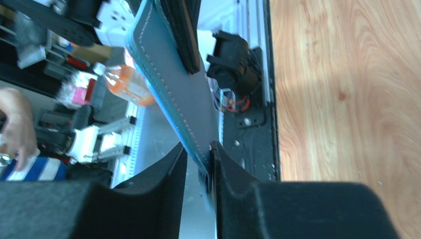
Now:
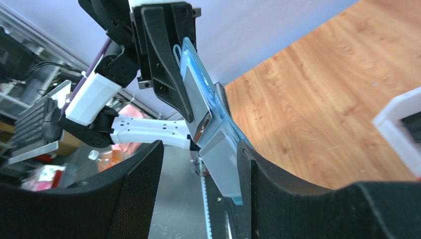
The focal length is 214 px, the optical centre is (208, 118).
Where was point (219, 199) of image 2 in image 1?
[236, 143]
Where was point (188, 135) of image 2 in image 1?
[206, 57]
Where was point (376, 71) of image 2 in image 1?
out of view
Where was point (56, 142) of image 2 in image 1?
[43, 49]
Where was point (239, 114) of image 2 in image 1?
[283, 34]
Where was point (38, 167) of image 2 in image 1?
[74, 72]
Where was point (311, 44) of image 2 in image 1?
out of view
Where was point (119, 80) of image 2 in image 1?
moved
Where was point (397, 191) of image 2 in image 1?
on the gripper
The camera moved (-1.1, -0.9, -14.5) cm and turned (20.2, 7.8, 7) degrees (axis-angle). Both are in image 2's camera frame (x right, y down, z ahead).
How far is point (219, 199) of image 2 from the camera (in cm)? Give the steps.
Same point in image 1: (236, 143)
Lens distortion: small
Without the rotation = (236, 143) rotated by (-20.2, -7.8, -7) degrees = (216, 223)
Disparity in y = 223 - 199 = 24 px
Pixels from centre = 223 - 118 = 105 px
Depth = (focal length * move down - pixels from centre * move ahead) / disparity = (214 * (-0.9) - 105 * (-14.5)) / 24 = (-192.6 - (-1522.5)) / 24 = 1329.9 / 24 = 55.4 cm
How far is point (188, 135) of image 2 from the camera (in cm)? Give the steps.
Same point in image 1: (206, 57)
Lens distortion: small
Without the rotation = (206, 57) rotated by (-20.2, -7.8, -7) degrees = (174, 136)
Disparity in x = 174 - 188 = -14 px
Pixels from centre = 174 - 208 = -34 px
Depth = (focal length * move right - pixels from centre * move ahead) / disparity = (214 * (-1.1) - (-34) * (-14.5)) / (-14) = (-235.4 - 493) / (-14) = -728.4 / (-14) = 52.0 cm
